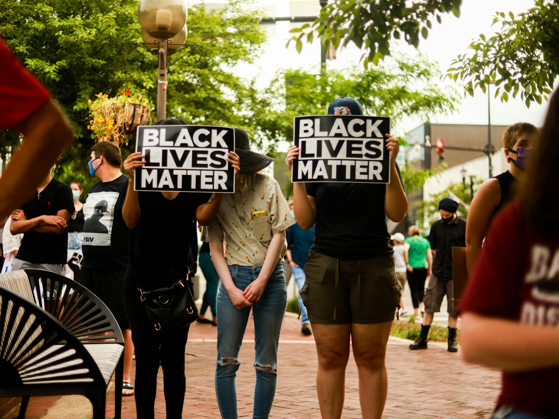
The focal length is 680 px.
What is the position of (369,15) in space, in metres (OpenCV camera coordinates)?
(0.58, -1.27, 4.46)

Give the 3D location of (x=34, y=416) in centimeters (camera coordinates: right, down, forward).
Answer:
(-178, 151, 494)

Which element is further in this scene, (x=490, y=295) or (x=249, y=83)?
(x=249, y=83)

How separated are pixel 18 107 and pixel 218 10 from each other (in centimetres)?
2203

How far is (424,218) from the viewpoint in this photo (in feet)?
208

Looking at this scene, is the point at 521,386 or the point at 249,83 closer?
the point at 521,386

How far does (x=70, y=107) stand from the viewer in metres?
18.1

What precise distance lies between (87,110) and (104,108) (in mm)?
10963

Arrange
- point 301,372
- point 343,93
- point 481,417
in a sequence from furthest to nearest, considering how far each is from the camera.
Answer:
point 343,93
point 301,372
point 481,417

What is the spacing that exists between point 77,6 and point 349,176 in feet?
56.3

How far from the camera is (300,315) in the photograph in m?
12.8

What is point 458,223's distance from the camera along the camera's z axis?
991cm

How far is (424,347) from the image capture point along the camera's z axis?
9613mm

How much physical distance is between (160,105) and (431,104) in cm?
1613

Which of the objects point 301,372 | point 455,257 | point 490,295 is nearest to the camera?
point 490,295

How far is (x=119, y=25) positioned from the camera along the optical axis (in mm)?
18696

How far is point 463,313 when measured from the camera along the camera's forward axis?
5.08 ft

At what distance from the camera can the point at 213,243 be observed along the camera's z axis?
4.23 metres

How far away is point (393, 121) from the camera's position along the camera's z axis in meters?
22.4

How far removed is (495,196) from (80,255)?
5942mm

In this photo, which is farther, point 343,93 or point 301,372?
point 343,93

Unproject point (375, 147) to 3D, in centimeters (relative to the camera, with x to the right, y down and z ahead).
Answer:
(56, -36, 401)

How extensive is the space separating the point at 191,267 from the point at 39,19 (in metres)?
15.9
